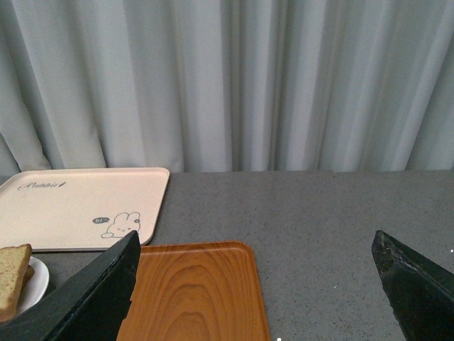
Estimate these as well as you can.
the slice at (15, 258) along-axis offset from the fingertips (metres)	0.21
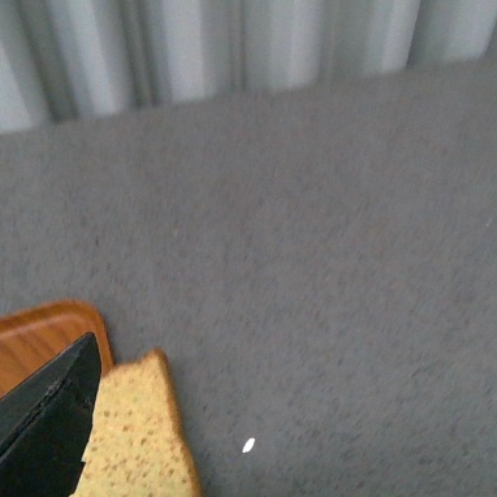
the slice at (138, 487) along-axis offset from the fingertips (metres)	0.09
